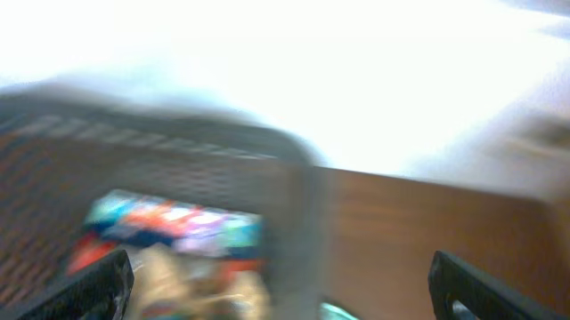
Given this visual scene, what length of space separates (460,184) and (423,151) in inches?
6.60

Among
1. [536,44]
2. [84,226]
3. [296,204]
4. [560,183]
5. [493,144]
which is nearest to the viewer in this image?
[296,204]

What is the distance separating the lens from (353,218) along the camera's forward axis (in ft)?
1.956

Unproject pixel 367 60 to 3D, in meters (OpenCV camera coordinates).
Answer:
(0.120, -0.139, 0.409)

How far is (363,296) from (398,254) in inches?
4.32

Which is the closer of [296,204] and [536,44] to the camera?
[296,204]

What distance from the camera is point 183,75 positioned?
0.473 m

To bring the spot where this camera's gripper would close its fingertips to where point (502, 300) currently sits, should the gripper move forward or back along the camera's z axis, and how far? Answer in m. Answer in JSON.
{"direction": "back", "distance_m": 0.032}

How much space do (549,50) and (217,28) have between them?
0.432m

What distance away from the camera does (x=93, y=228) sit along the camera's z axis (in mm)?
475

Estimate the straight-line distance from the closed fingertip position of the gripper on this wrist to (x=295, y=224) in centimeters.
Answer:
20.6

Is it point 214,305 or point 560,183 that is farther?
point 560,183

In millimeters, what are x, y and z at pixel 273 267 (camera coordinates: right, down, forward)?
(-14, 176, 470)

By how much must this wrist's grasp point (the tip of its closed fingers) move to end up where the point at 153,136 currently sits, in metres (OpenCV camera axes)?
(-0.161, -0.063, 0.266)

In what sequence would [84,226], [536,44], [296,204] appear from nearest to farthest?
[296,204] → [536,44] → [84,226]

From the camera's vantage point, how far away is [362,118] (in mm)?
507

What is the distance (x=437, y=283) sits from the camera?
3.38 inches

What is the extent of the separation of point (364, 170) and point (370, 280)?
9.07 inches

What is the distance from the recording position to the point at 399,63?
0.407 m

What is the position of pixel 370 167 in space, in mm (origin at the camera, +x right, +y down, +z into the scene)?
(193, 19, 635)

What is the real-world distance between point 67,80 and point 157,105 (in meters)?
0.160

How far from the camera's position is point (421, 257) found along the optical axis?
22.17 inches

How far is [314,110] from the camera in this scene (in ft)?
1.657

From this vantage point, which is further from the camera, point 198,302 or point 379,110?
point 379,110

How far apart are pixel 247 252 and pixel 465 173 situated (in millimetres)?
487

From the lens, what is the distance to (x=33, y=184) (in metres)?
0.408

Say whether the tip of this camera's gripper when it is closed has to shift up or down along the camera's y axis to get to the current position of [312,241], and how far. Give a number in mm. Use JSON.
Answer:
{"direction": "down", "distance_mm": 47}
